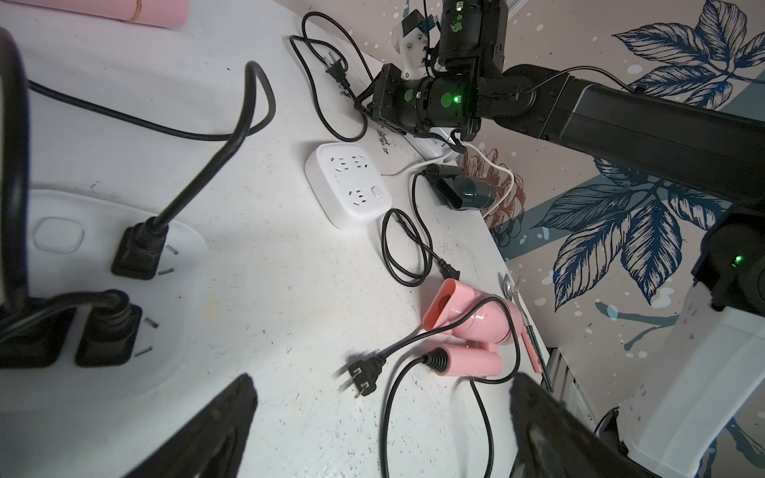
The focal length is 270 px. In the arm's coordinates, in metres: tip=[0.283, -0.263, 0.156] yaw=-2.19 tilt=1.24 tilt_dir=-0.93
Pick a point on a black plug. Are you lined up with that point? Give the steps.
Black plug: pixel (365, 371)
Going straight down, the gripper lands at: (236, 417)
Gap right in the image ≈ 0.093 m
Gap up in the image ≈ 0.037 m
Image right, in the arm's axes = (cos(yaw), sin(yaw)) = (cos(-2.19), sin(-2.19)) = (-0.580, -0.814)
Image up, in the arm's axes = (-sin(yaw), cos(yaw)) = (0.814, -0.580)
Move = gap right × image right + gap up × image up = 0.093 × (-0.580, -0.814) + 0.037 × (0.814, -0.580) = (-0.024, -0.097) m
Target = tip + move = (0.283, -0.263) + (-0.024, -0.097) = (0.259, -0.360) m
Distance to move = √((-0.024)² + (-0.097)²) = 0.100 m
Lined up (within 0.02 m)? 0.100 ≥ 0.02, so no
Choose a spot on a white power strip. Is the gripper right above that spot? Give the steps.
White power strip: pixel (352, 193)
Going straight down, the gripper lands at: (236, 417)
Gap right in the image ≈ 0.051 m
Gap up in the image ≈ 0.203 m
Image right, in the arm's axes = (cos(yaw), sin(yaw)) = (cos(-2.19), sin(-2.19)) = (-0.580, -0.814)
Image up, in the arm's axes = (-sin(yaw), cos(yaw)) = (0.814, -0.580)
Move = gap right × image right + gap up × image up = 0.051 × (-0.580, -0.814) + 0.203 × (0.814, -0.580) = (0.136, -0.159) m
Target = tip + move = (0.283, -0.263) + (0.136, -0.159) = (0.419, -0.422) m
Distance to move = √(0.136² + (-0.159)²) = 0.209 m
Lined up (within 0.02 m)? 0.209 ≥ 0.02, so no
